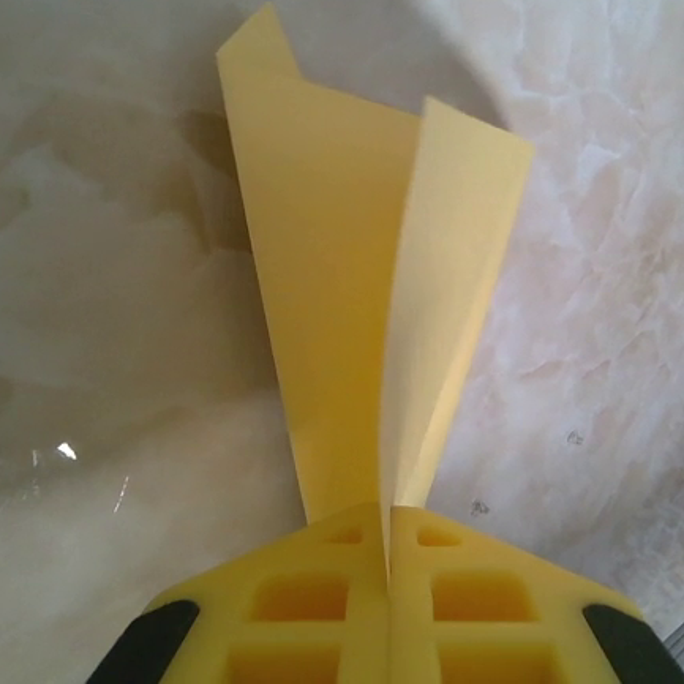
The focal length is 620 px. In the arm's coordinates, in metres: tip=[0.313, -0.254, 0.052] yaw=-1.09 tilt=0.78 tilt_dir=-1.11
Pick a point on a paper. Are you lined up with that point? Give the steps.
Paper: at (381, 209)
Where the gripper would land, going straight down: (295, 462)
Error right in the image ≈ 0.020 m
Error up in the image ≈ 0.041 m
Image right, in the arm's axes = (cos(yaw), sin(yaw)) = (cos(-1.09), sin(-1.09)) = (0.462, -0.887)
Image up, in the arm's axes = (-sin(yaw), cos(yaw)) = (0.887, 0.462)
Move = error right × image right + error up × image up = 0.020 × (0.462, -0.887) + 0.041 × (0.887, 0.462) = (0.046, 0.001) m
Goal = tip + move = (0.313, -0.254) + (0.046, 0.001) = (0.359, -0.253) m
Distance to move = √(0.046² + 0.001²) = 0.046 m
Lined up (within 0.02 m)? 0.046 ≥ 0.02, so no
